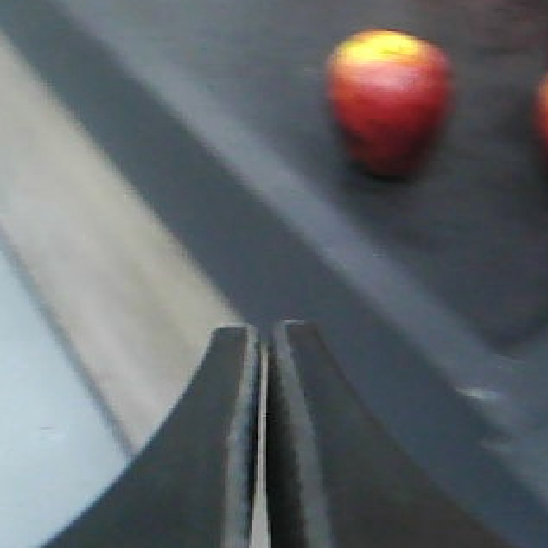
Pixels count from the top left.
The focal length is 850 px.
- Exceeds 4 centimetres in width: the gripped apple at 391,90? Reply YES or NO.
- YES
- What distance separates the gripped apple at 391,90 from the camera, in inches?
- 19.6 inches
